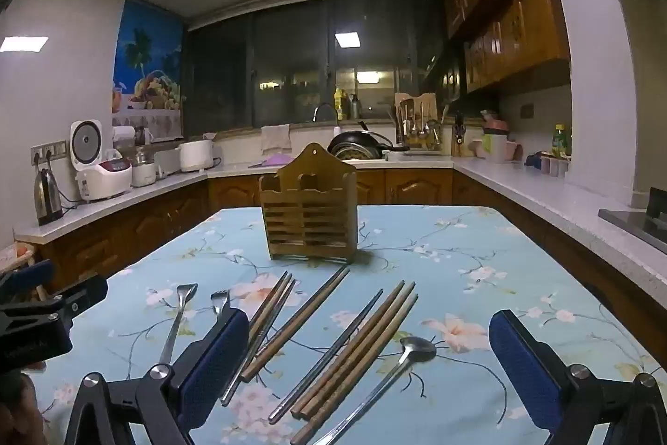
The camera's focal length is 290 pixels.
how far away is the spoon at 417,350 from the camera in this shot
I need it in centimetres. About 25.0 cm from the camera.
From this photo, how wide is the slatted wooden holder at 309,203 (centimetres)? 15.5 cm
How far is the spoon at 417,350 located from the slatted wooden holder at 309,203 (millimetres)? roughly 268 mm
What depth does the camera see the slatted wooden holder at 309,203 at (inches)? The depth is 16.8 in.
